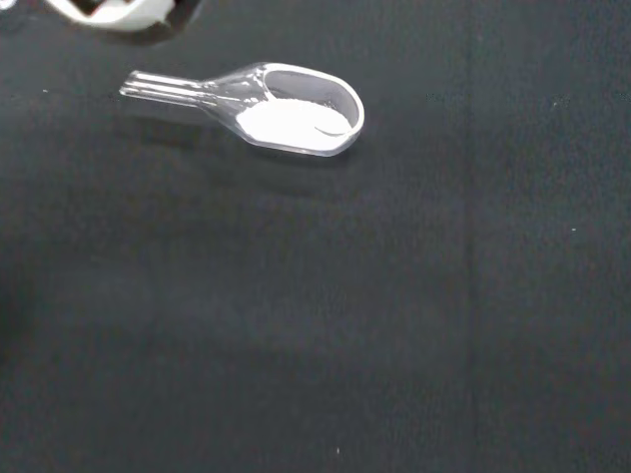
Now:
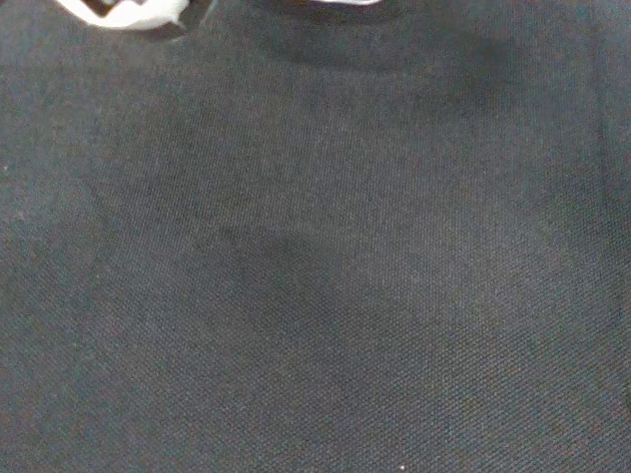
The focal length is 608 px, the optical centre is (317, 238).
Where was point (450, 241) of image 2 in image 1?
[376, 312]
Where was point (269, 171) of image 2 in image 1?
[261, 262]
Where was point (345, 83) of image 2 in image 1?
[313, 205]
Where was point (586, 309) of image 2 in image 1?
[457, 357]
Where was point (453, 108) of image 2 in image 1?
[382, 224]
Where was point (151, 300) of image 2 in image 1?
[185, 345]
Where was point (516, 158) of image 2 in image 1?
[420, 258]
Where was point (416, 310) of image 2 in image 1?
[352, 355]
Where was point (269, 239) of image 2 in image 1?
[260, 307]
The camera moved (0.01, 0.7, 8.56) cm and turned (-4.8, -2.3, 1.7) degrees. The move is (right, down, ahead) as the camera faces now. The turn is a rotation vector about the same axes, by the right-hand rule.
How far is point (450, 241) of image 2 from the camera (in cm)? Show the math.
Match in image 1: (376, 312)
Lens distortion: small
Corrected for the turn = (376, 312) rotated by (4.8, 2.3, -1.7) degrees = (402, 259)
Parallax in x = 402 - 450 = -48 px
Pixels from centre = 402 - 317 = 85 px
Depth = (focal length * move right - pixels from centre * move ahead) / parallax = (608 * 0.01 - 85 * 8.56) / (-48) = (6.08 - 727.6) / (-48) = -721.52 / (-48) = 15.0 cm
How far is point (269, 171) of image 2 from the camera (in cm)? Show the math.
Match in image 1: (261, 262)
Lens distortion: small
Corrected for the turn = (261, 262) rotated by (4.8, 2.3, -1.7) degrees = (286, 212)
Parallax in y = 212 - 171 = 41 px
Pixels from centre = 212 - 238 = -26 px
Depth = (focal length * move down - pixels from centre * move ahead) / parallax = (608 * 0.7 - (-26) * 8.56) / 41 = (425.6 - (-222.56)) / 41 = 648.16 / 41 = 15.8 cm
